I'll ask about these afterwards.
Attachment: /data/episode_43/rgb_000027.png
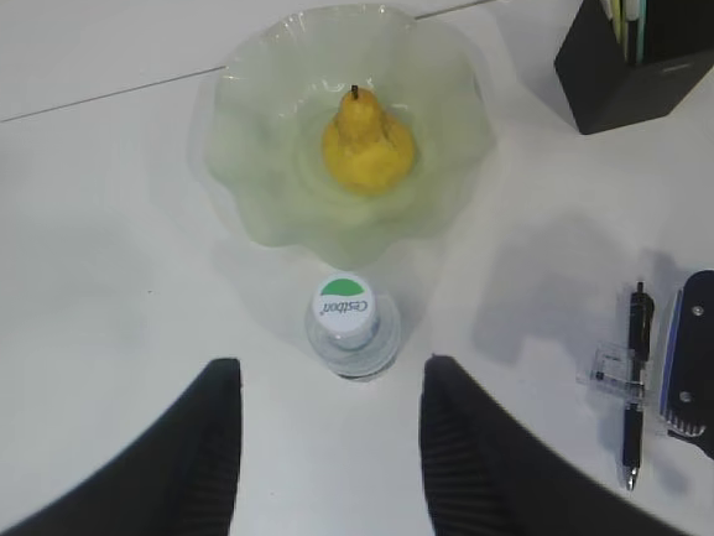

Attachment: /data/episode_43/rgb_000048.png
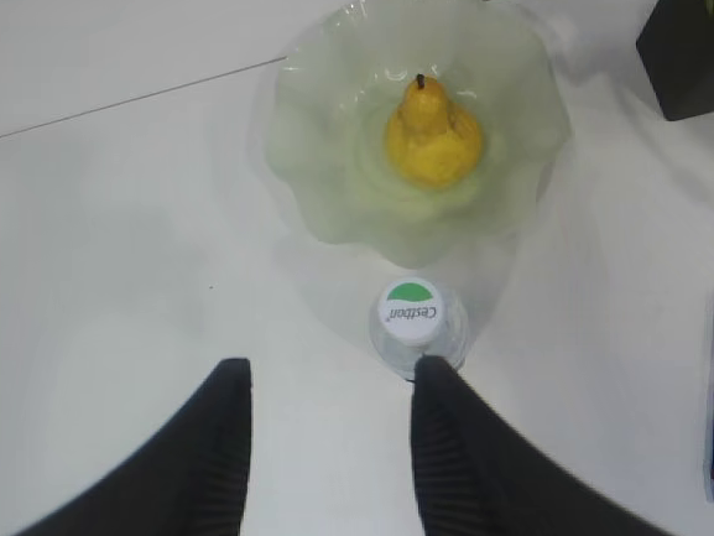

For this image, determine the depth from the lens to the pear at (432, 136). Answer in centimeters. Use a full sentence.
The pear at (432, 136) appears at a camera distance of 42.5 cm.
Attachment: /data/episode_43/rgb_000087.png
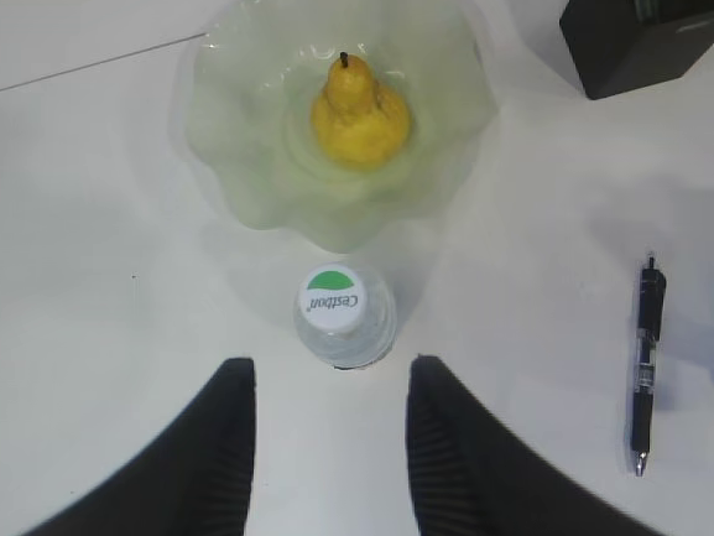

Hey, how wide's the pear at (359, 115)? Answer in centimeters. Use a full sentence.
The breadth of the pear at (359, 115) is about 7.3 cm.
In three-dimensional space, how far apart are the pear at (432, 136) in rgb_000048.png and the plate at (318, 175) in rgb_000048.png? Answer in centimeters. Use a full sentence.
The real-world distance between the pear at (432, 136) in rgb_000048.png and the plate at (318, 175) in rgb_000048.png is approximately 9.7 cm.
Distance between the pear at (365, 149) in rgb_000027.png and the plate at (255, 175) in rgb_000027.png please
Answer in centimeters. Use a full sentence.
The plate at (255, 175) in rgb_000027.png lies at a distance from the pear at (365, 149) in rgb_000027.png of about 9.7 cm.
